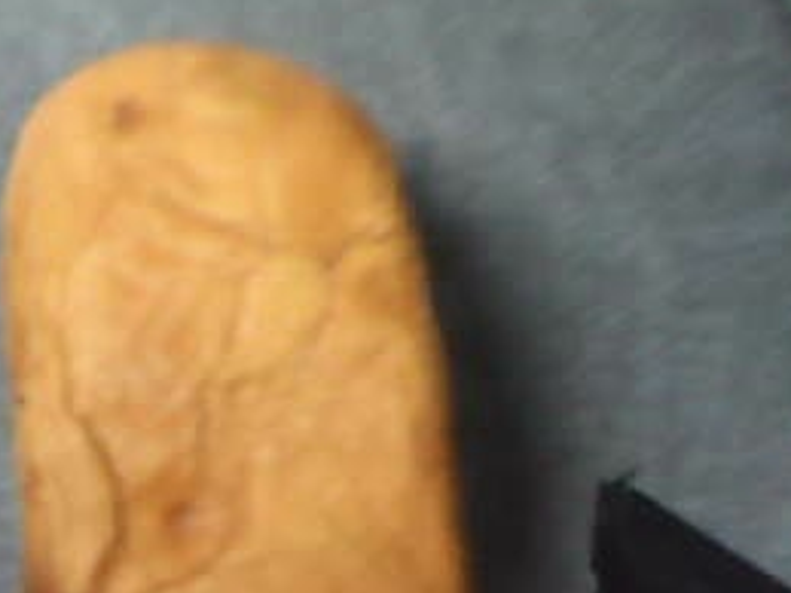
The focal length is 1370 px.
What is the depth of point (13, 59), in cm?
20.4
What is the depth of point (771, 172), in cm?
19.2
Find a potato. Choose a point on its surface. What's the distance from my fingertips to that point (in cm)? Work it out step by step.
Where the fingertips would meet: at (231, 533), depth ~ 12.3 cm
Potato: at (245, 567), depth ~ 13.2 cm
Ahead = object depth - fingertip depth = 13.2 - 12.3 = 0.9 cm
Right of the fingertips ~ 0.1 cm
Down from the fingertips ~ 0.5 cm
Straight-line distance = sqrt(ahead**2 + right**2 + down**2) = sqrt(0.9**2 + 0.1**2 + 0.5**2) = 1.0 cm
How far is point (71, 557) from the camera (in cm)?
13.4
